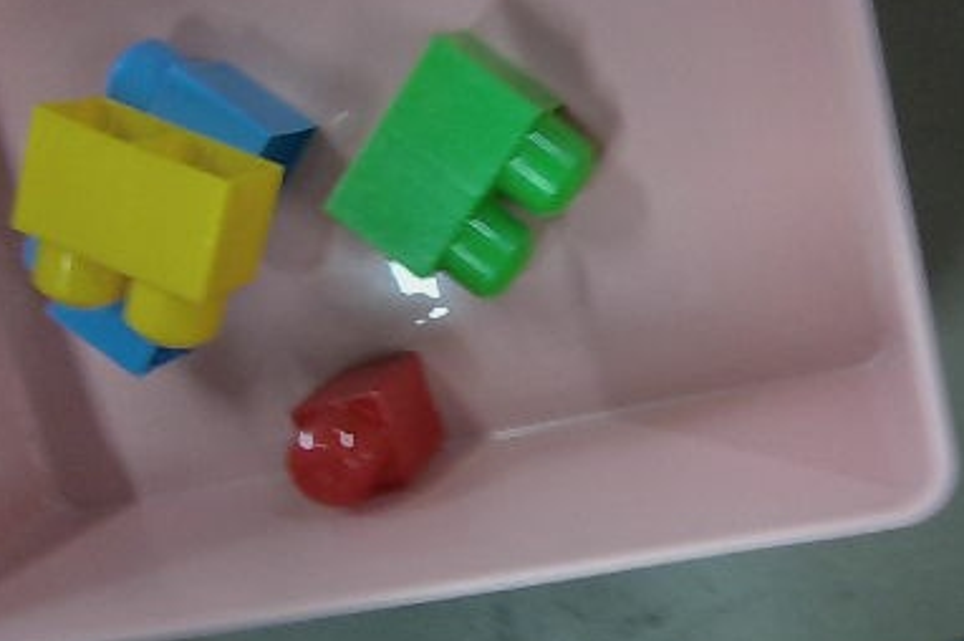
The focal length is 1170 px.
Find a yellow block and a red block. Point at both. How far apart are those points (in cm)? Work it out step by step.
Yellow block: at (145, 210), depth ≈ 32.5 cm
Red block: at (369, 430), depth ≈ 36.0 cm
Offset across the image ≈ 8.6 cm
Depth offset = 36.0 - 32.5 = 3.5 cm
Total distance = √(offset across the image² + depth offset²) = √(8.6² + 3.5²) = 9.3 cm
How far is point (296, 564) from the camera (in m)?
0.337
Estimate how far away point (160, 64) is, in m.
0.353
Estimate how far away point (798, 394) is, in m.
0.356
